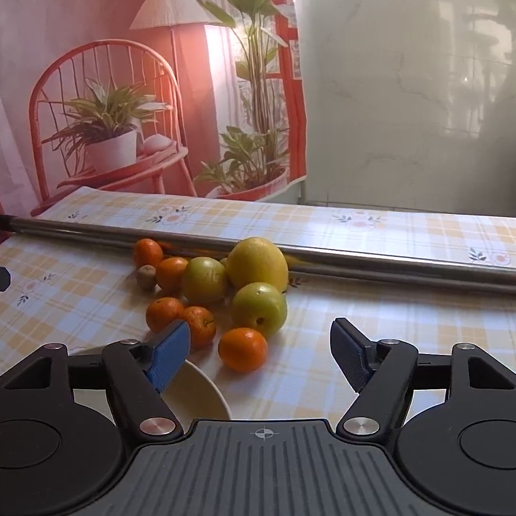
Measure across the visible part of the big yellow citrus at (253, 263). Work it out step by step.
Actual size ≈ 5.9 cm
Opposite edges: (224, 262), (287, 265)
Size in pixels = sqrt((287 - 224)^2 + (265 - 262)^2) = 63 px
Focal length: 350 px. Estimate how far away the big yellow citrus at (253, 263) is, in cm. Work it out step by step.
Distance from the camera = focal length * actual size / size in pixels = 350 * 5.9 / 63 = 32.8 cm
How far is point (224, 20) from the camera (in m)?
0.84
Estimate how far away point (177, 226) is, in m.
0.48
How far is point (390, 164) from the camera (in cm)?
129.9
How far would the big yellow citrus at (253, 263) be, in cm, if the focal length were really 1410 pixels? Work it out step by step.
Distance from the camera = focal length * actual size / size in pixels = 1410 * 5.9 / 63 = 132.0 cm
